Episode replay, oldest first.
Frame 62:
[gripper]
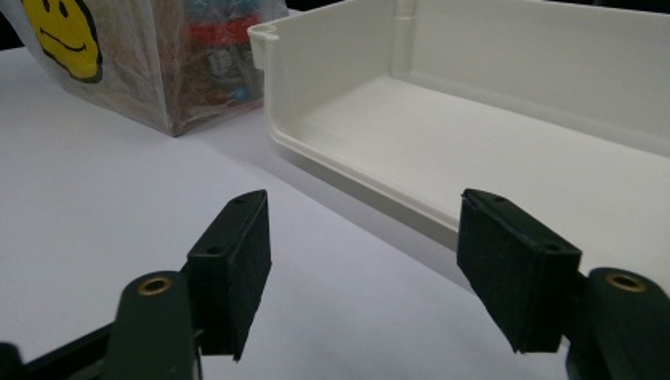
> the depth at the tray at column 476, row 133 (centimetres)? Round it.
27
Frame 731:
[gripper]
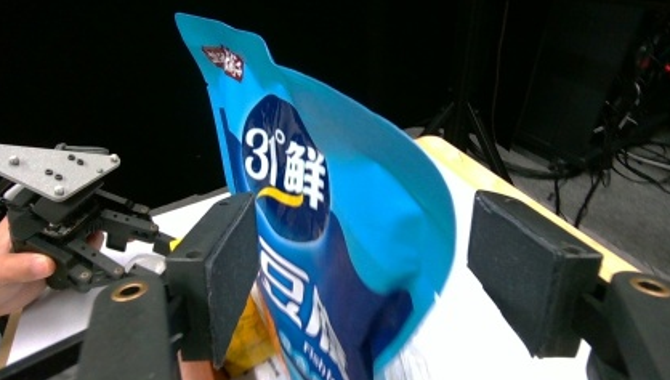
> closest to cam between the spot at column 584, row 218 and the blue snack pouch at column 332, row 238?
blue snack pouch at column 332, row 238
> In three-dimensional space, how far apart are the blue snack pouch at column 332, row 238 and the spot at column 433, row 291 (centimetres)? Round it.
5
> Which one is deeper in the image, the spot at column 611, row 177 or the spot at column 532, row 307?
spot at column 611, row 177
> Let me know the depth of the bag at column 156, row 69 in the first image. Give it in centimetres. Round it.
25
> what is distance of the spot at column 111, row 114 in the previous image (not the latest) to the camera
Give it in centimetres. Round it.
32
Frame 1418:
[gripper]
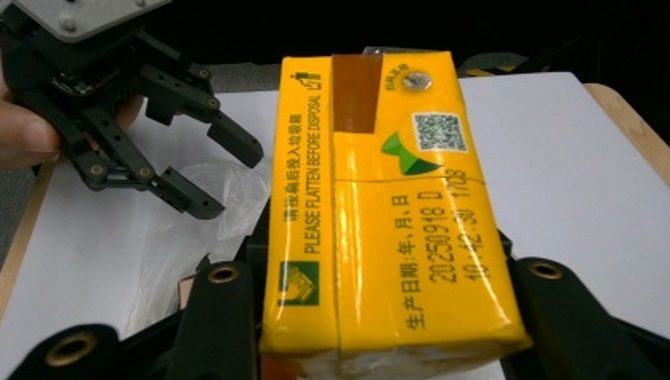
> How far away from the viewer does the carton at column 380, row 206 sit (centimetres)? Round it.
7
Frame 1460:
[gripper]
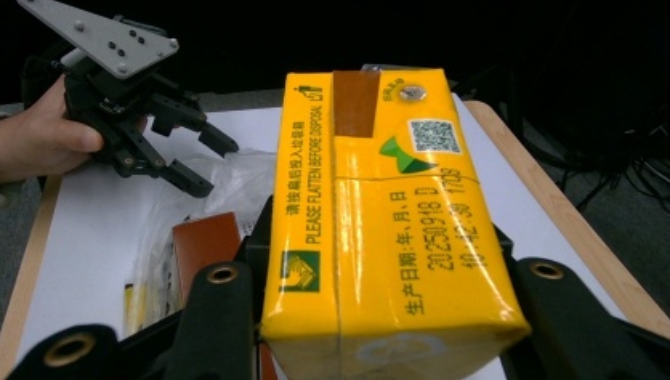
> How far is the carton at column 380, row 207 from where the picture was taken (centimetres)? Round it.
7
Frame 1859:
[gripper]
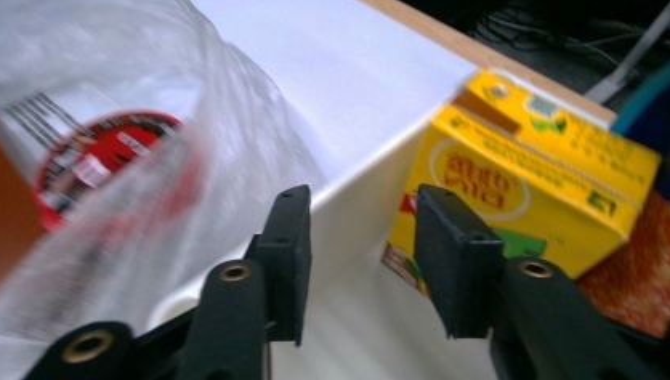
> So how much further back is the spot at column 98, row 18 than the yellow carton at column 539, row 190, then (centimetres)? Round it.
14
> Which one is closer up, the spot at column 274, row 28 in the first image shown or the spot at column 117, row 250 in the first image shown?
spot at column 117, row 250 in the first image shown
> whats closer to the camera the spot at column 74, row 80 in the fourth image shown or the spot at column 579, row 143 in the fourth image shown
spot at column 74, row 80 in the fourth image shown
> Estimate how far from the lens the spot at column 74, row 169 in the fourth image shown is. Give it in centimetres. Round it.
37
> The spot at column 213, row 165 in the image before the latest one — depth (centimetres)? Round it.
32
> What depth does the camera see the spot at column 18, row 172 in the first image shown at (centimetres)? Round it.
25
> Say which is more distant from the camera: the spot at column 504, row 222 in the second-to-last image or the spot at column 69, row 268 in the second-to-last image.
spot at column 504, row 222 in the second-to-last image
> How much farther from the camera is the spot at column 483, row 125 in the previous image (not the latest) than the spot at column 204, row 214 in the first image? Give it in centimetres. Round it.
30
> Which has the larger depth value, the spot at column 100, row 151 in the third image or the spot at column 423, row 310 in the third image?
spot at column 100, row 151 in the third image
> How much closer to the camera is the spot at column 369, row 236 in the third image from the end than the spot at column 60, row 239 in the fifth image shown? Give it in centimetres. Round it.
4
